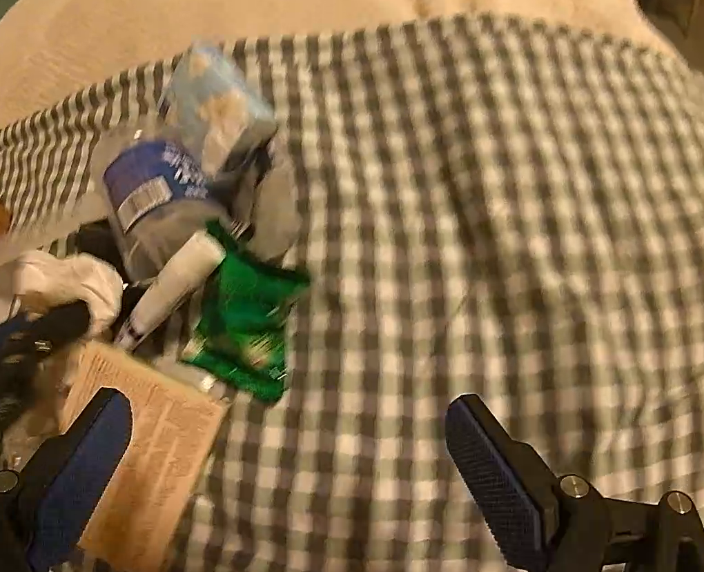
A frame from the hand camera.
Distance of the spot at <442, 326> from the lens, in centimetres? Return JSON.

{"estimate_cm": 20.4}

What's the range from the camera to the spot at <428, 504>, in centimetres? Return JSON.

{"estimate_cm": 17.1}

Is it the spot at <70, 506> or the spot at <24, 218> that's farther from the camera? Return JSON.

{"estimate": "spot at <24, 218>"}

